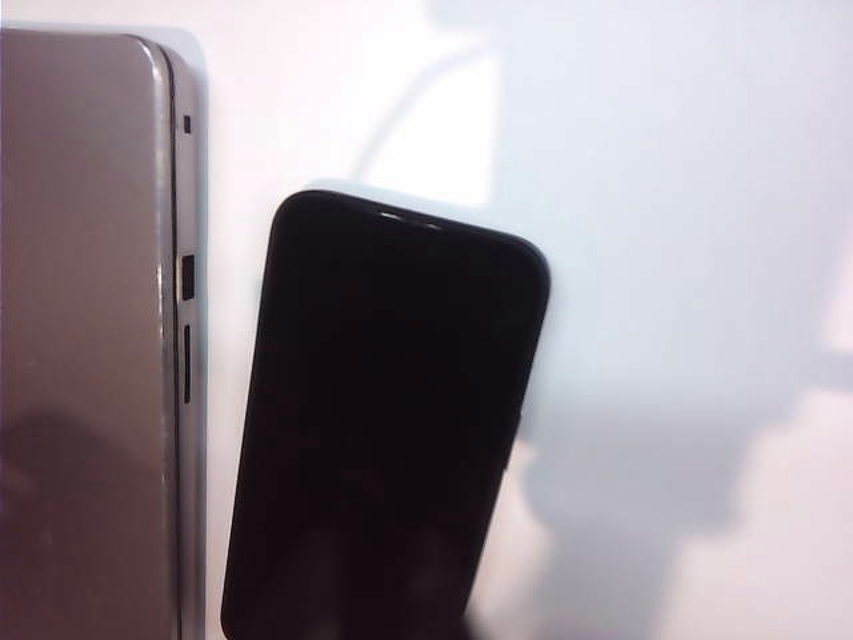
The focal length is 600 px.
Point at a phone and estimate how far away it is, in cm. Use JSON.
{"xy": [387, 414], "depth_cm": 18.0}
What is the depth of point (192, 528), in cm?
20.8
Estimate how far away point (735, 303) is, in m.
0.16
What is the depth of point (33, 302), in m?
0.20
